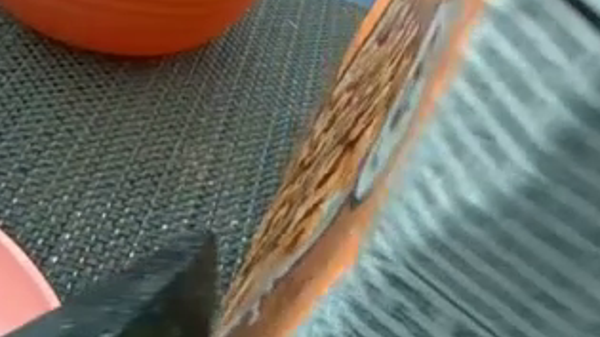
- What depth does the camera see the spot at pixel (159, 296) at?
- roughly 82 mm
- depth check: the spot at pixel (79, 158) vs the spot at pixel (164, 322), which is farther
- the spot at pixel (79, 158)
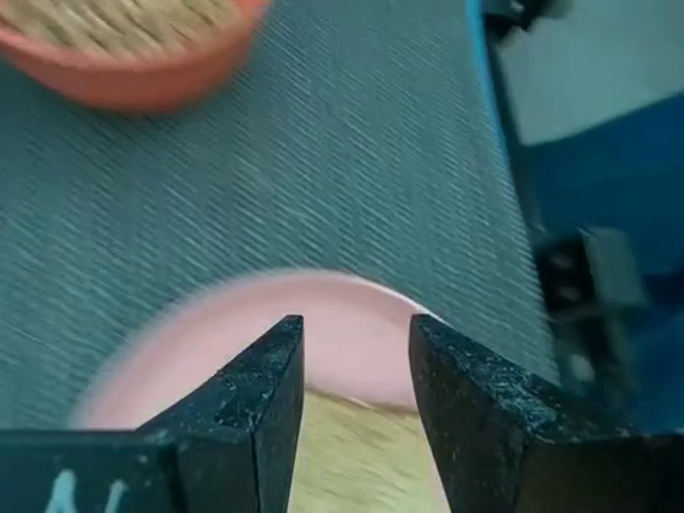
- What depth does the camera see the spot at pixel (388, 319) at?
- roughly 225 mm
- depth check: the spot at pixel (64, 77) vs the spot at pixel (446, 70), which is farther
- the spot at pixel (446, 70)
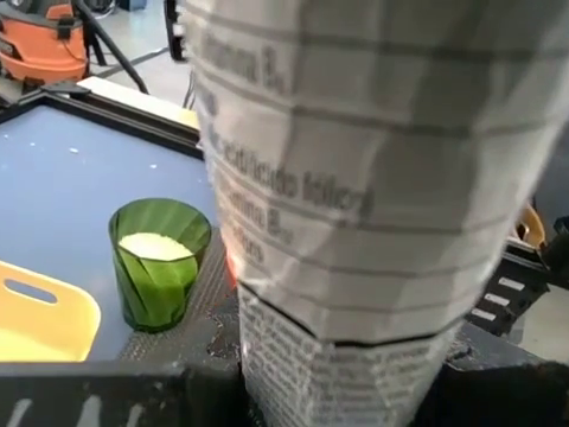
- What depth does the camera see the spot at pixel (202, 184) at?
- roughly 626 mm
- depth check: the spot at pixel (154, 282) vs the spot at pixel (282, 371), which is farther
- the spot at pixel (154, 282)
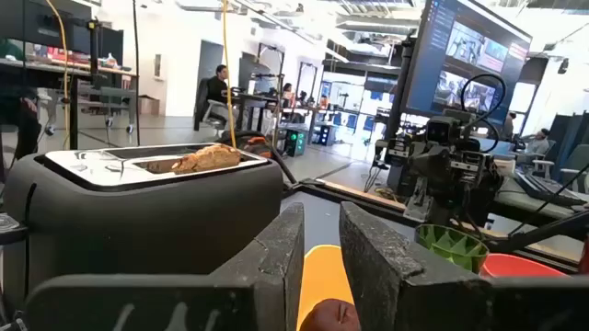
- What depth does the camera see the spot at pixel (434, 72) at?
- roughly 958 mm
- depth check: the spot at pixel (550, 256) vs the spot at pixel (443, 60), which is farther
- the spot at pixel (443, 60)
